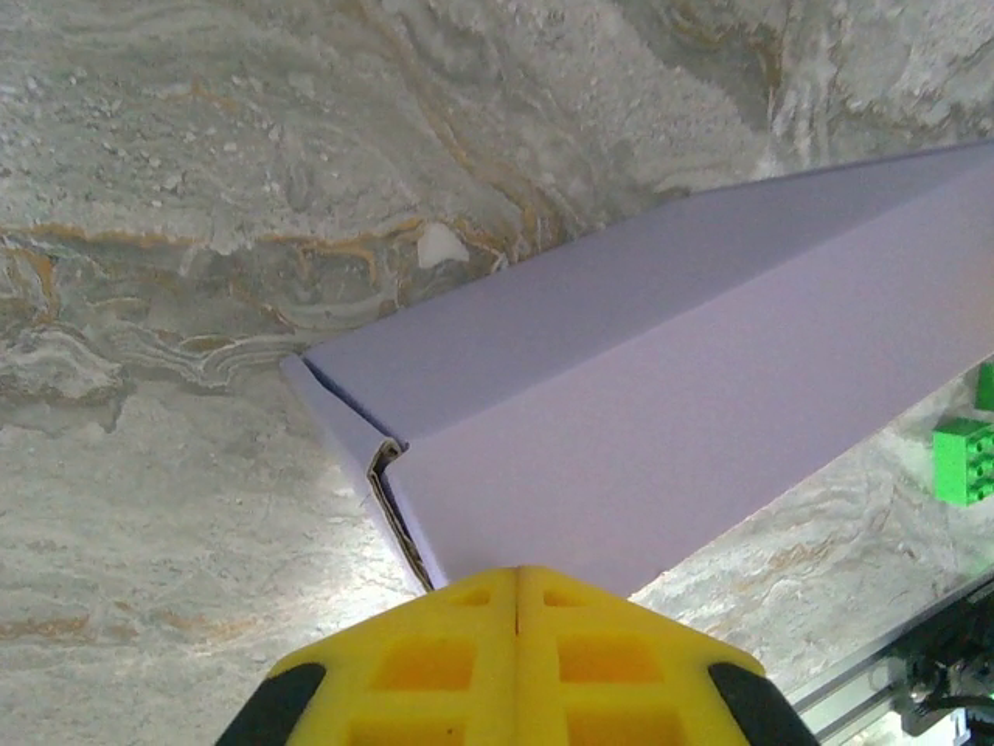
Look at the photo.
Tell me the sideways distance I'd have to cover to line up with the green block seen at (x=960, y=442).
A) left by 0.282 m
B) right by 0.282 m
B

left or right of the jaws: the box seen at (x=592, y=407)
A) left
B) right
B

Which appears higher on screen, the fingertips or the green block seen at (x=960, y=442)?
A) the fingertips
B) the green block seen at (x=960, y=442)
B

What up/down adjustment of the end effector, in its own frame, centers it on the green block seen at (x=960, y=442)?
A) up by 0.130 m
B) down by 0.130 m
B

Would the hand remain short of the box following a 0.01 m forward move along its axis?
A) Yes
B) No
A

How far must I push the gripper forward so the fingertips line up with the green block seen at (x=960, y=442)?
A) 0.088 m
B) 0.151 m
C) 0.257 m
C

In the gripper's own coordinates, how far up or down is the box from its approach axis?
Up by 0.017 m

